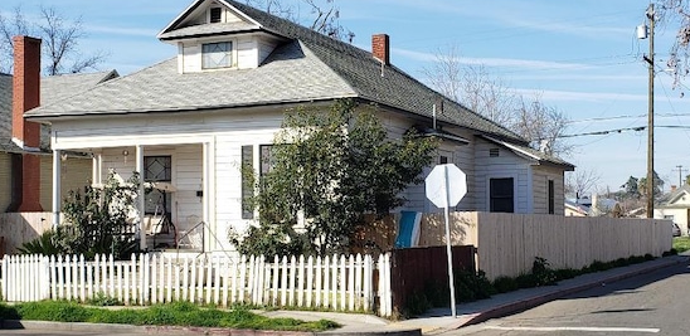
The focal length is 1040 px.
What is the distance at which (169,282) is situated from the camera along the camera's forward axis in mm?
19445

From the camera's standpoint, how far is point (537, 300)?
21627 millimetres

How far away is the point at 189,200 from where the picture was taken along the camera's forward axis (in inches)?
1070

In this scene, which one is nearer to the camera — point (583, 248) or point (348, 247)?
point (348, 247)

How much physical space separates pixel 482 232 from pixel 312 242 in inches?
182

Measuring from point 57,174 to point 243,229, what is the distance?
5149 millimetres

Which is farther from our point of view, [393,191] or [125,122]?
[125,122]

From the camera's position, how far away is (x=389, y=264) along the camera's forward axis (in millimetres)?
17868

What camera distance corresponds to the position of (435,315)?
1862cm

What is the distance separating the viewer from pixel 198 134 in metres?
25.2

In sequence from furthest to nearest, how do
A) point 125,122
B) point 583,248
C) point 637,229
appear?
point 637,229 > point 583,248 > point 125,122

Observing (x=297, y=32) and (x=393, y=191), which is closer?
(x=393, y=191)

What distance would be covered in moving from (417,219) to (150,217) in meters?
8.19

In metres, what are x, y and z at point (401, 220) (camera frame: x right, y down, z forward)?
(1.24, 1.17, 22.92)

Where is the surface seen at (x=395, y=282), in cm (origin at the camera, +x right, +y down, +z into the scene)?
(89, 200, 1811)

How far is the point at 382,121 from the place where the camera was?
25.1 meters

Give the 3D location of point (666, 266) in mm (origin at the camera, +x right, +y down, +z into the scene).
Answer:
(11568, 3532, 37212)

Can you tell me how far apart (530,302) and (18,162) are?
18.1 m

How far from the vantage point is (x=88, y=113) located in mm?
25742

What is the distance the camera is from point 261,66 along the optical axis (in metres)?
26.6

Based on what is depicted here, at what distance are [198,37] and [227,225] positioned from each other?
204 inches

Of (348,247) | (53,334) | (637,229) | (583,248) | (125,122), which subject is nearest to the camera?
(53,334)

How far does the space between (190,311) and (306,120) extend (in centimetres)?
479
